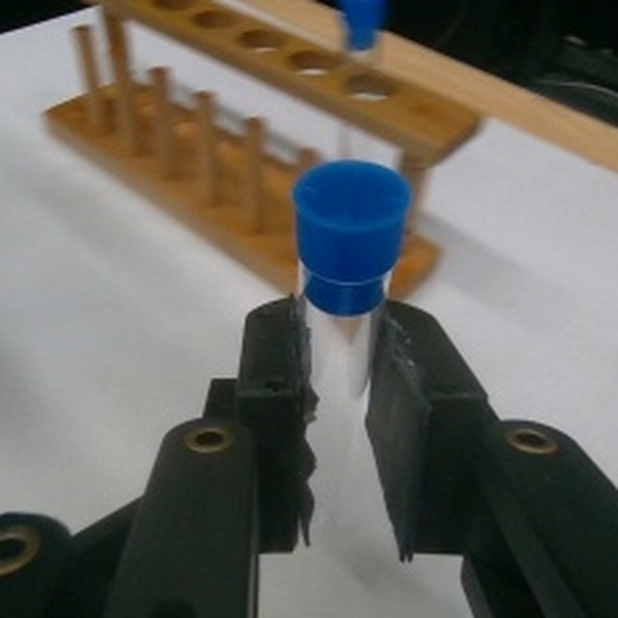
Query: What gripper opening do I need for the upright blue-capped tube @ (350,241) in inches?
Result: 0.5 inches
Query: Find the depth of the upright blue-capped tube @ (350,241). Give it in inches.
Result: 2.4 inches
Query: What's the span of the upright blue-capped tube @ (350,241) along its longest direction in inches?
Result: 0.7 inches
